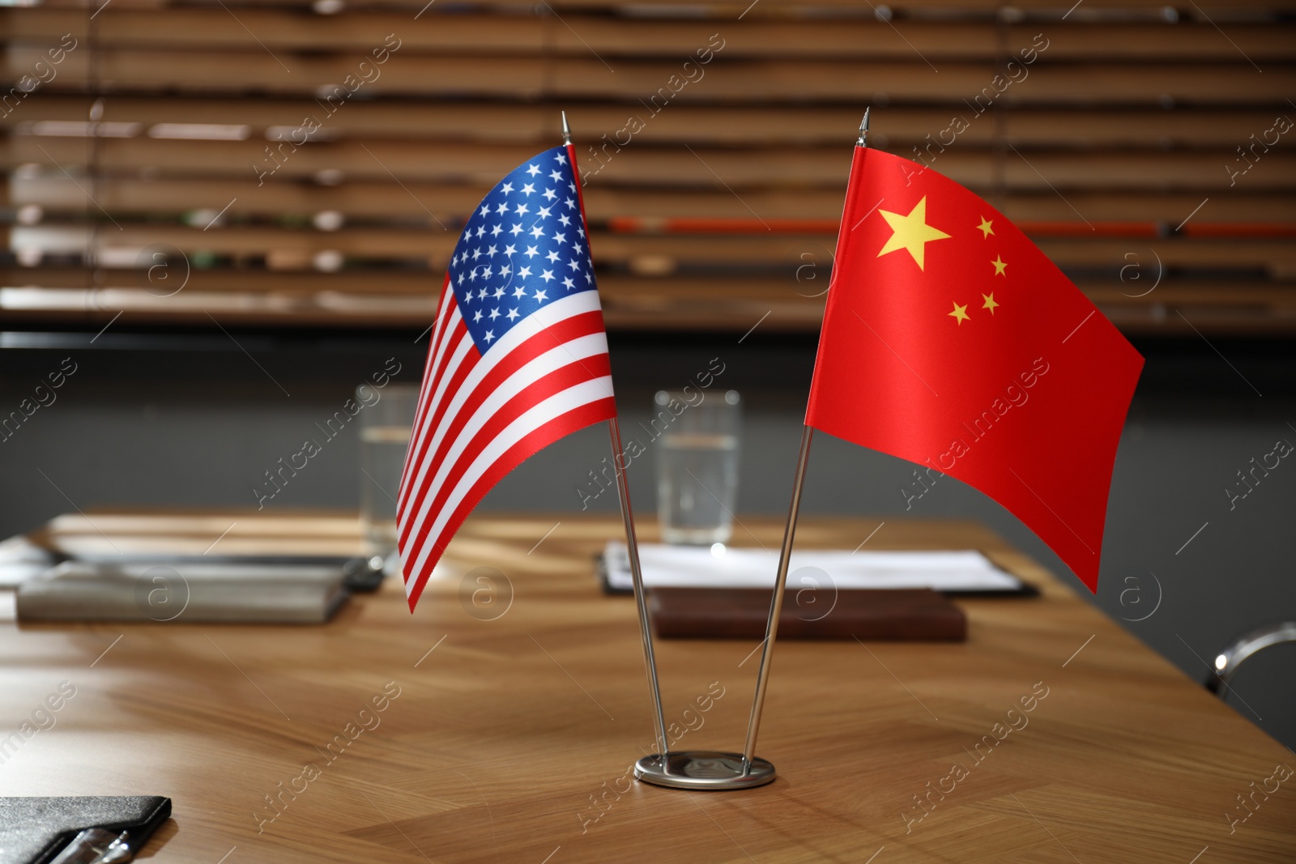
I'd like the real length of the dark notebook at 807,615, please. I need it in m.
0.20 m
What is the distance between the camera and the dark notebook at 807,615 (m)?
1.14 m
Okay, and how long is the document on table at 813,569 (m)?
0.32 m
How much length does the glass of water at 382,457 have (m)?
0.13 m
